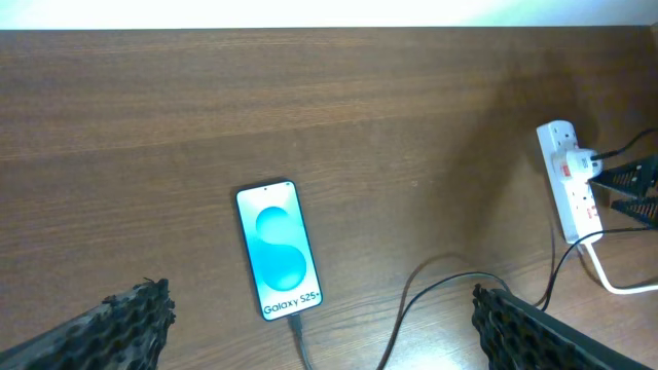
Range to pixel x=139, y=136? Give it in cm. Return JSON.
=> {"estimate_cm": 39.0}
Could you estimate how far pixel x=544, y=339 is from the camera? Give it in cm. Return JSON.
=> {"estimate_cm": 7.3}
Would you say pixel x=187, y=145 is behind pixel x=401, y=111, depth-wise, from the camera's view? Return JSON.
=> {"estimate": false}
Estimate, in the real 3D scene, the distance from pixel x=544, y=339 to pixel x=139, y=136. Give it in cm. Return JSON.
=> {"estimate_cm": 42.8}
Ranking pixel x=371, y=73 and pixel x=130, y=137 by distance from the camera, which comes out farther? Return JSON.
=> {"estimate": "pixel x=371, y=73"}
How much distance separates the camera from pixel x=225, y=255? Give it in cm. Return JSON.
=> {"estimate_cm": 39.6}
